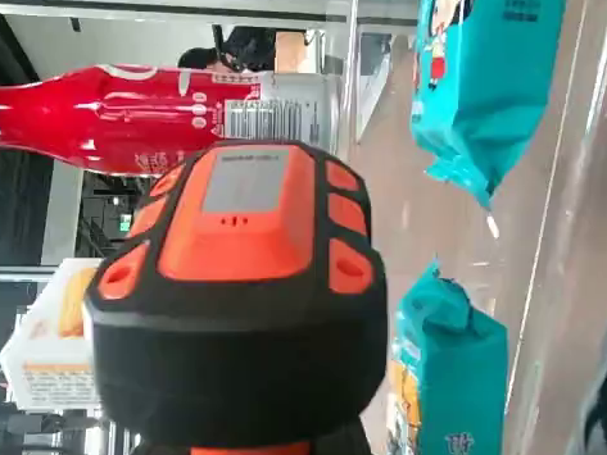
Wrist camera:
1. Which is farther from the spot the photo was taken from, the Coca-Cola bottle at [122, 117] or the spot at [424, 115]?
Farther: the Coca-Cola bottle at [122, 117]
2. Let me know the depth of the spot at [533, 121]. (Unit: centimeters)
Somewhere near 16.7 centimeters.
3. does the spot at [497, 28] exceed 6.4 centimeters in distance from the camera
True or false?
True
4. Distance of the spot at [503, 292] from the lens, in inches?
It's about 10.1 inches away.
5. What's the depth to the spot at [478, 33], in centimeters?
About 15.7 centimeters.
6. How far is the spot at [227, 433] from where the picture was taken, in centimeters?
That's 7.8 centimeters.
